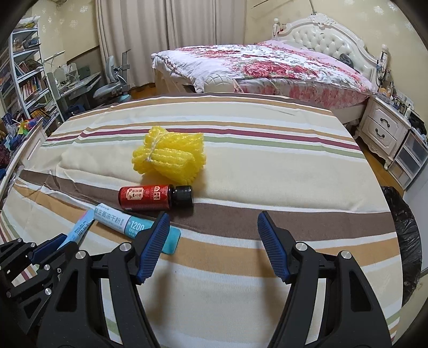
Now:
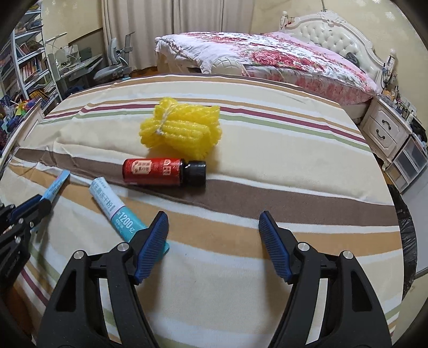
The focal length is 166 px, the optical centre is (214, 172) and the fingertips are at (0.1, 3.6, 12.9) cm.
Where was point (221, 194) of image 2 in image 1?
[207, 216]
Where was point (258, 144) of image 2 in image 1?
[245, 165]
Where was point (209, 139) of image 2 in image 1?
[194, 165]
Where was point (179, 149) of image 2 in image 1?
[167, 175]
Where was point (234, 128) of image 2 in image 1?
[222, 150]
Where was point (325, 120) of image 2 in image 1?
[315, 132]
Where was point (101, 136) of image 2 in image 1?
[99, 162]
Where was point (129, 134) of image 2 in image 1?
[125, 160]
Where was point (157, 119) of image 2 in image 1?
[147, 147]
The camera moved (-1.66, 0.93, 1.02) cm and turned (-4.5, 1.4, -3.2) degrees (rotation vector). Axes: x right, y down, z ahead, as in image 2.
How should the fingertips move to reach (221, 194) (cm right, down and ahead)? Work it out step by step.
Match in image 1: (207, 216)
Lens distortion: small
Without the rotation = (207, 216) rotated by (4.5, -1.4, 3.2) degrees = (201, 202)
Parallax in x = 201 − 221 = -20 px
Pixels from centre = 201 − 214 = -13 px
Depth = (focal length × move right − pixels from centre × move ahead) ÷ parallax = (166 × (-1.66) − (-13) × 1.02) ÷ (-20) = (-275.56 − (-13.26)) ÷ (-20) = -262.3 ÷ (-20) = 13.1 cm
Right of the camera = (x − centre x) × depth ÷ focal length = (221 − 214) × 13.1 ÷ 166 = 0.6 cm
Down from the camera = (y − centre y) × depth ÷ focal length = (194 − 172) × 13.1 ÷ 166 = 1.7 cm
Offset = (right, down, depth) − fingertips = (0.6, 1.7, 13.1) − (0.1, 3.6, 12.9) = (0.5, -1.9, 0.2) cm
If I closed now, would that point be between the fingertips? no
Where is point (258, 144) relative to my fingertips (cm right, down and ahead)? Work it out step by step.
Match in image 1: (245, 165)
Lens distortion: too large to triangulate
Depth by eye ≈ 17.2 cm
Right of the camera ≈ 4.8 cm
Down from the camera ≈ -3.0 cm
Offset = (right, down, depth) − fingertips = (4.8, -3.0, 17.2) − (0.1, 3.6, 12.9) = (4.7, -6.6, 4.3) cm
If I closed now, would that point be between the fingertips? no
